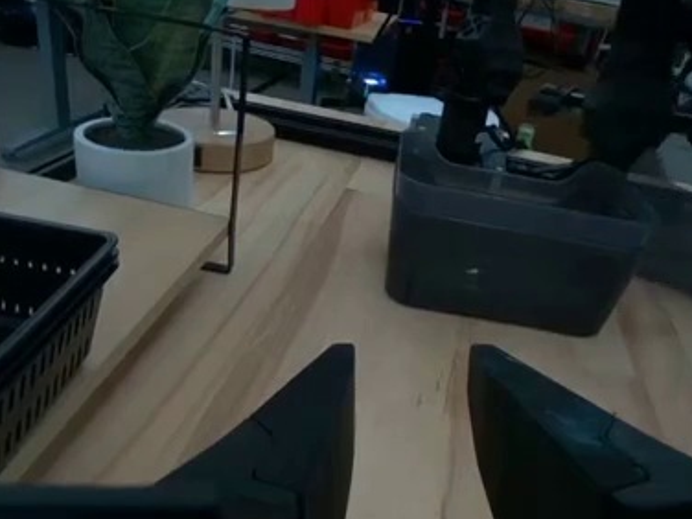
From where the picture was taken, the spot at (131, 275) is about 371 millimeters away.
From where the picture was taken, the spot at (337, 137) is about 779 millimeters away.
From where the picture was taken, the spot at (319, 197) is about 638 millimeters away.
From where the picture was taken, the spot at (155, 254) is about 394 millimeters away.
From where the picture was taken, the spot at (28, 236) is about 298 millimeters away.
